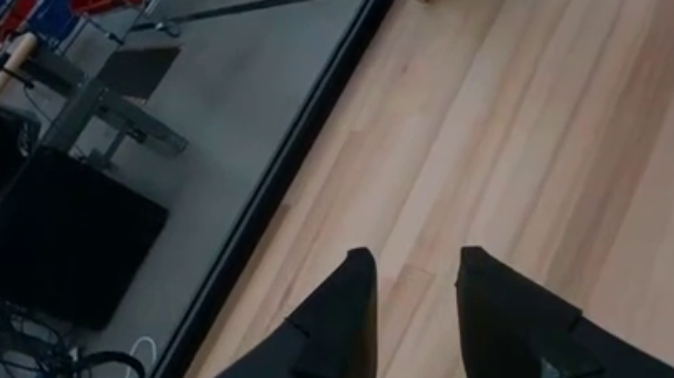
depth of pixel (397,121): 41.4 centimetres.
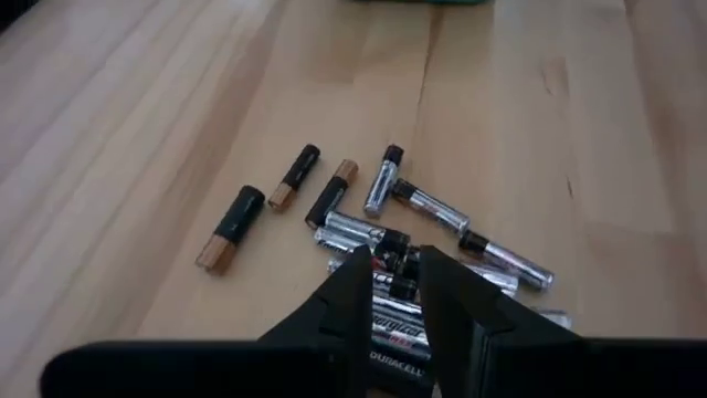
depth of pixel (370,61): 25.6 centimetres.
